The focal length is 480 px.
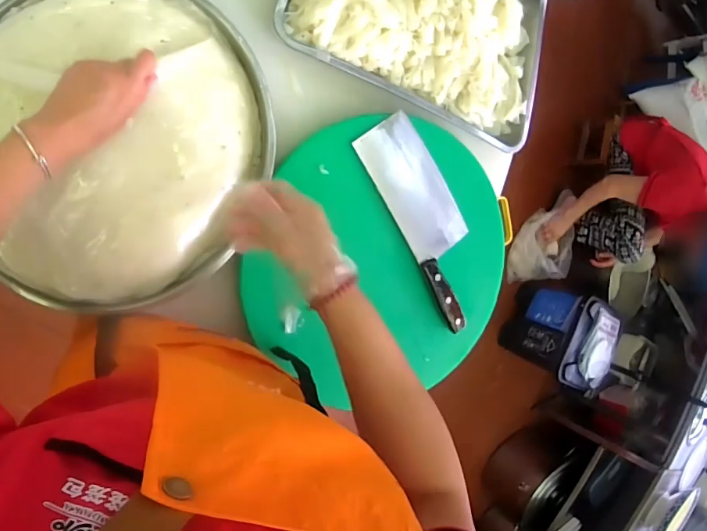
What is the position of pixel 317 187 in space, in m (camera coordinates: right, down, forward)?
(-0.045, -0.098, 0.603)

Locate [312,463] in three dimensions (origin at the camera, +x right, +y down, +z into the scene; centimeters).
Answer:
(-1.8, 11.9, 27.2)

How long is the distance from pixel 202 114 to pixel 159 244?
0.161m

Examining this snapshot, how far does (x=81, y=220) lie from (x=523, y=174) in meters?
1.552

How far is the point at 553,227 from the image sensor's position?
5.485ft

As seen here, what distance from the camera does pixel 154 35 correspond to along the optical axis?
473mm

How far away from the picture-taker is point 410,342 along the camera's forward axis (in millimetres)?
714

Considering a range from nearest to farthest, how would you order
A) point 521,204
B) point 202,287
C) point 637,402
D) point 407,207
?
point 202,287 < point 407,207 < point 521,204 < point 637,402

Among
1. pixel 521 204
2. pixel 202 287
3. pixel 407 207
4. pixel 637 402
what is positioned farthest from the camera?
pixel 637 402

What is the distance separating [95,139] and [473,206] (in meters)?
0.528

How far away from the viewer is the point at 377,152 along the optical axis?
2.057 ft

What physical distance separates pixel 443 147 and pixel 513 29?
0.253 metres

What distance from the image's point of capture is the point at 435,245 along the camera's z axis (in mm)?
670

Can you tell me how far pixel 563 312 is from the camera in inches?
63.16

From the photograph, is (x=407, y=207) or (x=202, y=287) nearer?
(x=202, y=287)

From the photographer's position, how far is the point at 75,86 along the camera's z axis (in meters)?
0.367

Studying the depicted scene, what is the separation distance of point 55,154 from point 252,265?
0.903 ft

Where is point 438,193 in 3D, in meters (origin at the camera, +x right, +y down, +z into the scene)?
(0.123, -0.096, 0.666)

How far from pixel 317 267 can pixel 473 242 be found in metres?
0.346

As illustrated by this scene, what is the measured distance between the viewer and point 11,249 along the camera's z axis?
45.0 cm

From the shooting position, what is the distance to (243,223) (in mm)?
474

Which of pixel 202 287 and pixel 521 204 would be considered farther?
pixel 521 204
